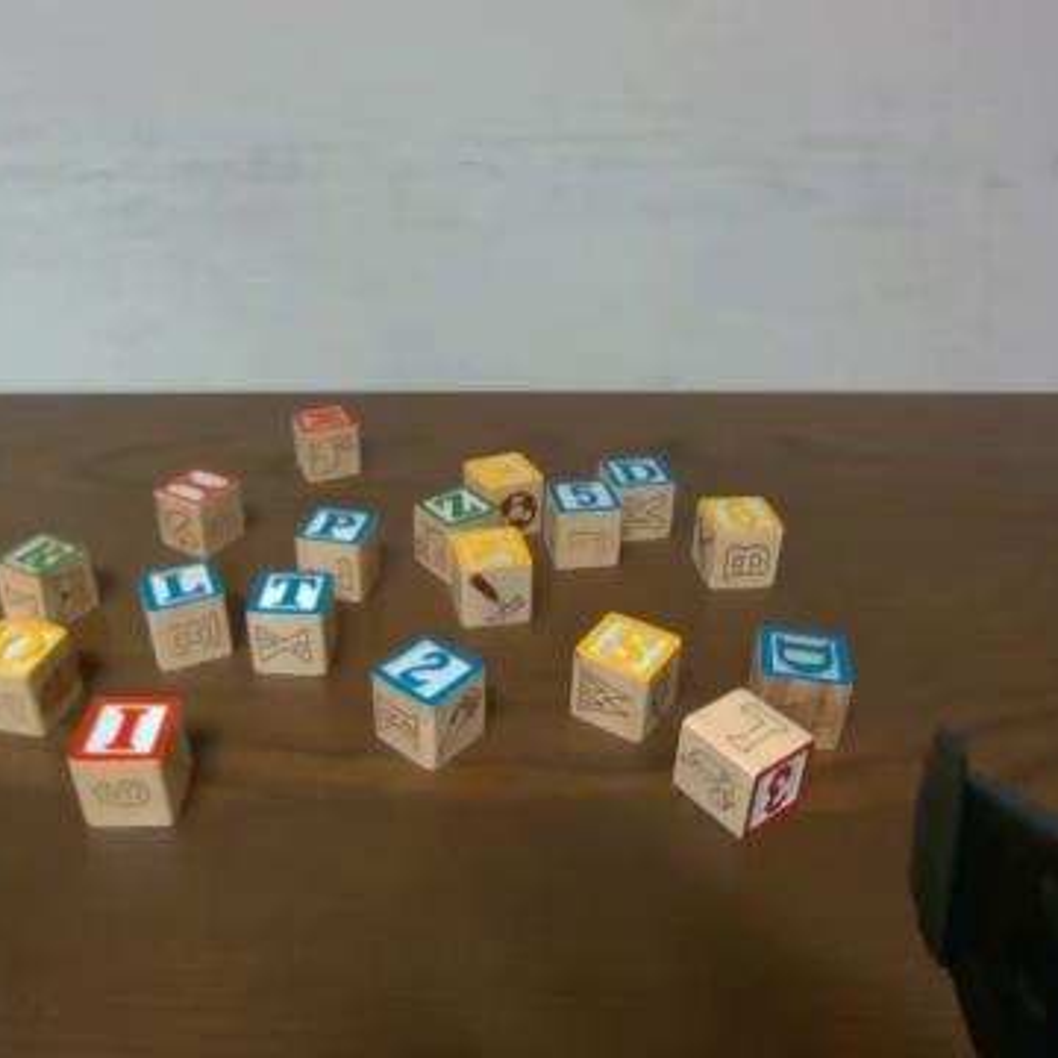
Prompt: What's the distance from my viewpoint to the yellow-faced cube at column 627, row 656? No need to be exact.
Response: 0.34 m

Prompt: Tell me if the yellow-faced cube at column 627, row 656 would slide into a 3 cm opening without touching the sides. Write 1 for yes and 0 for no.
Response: 0

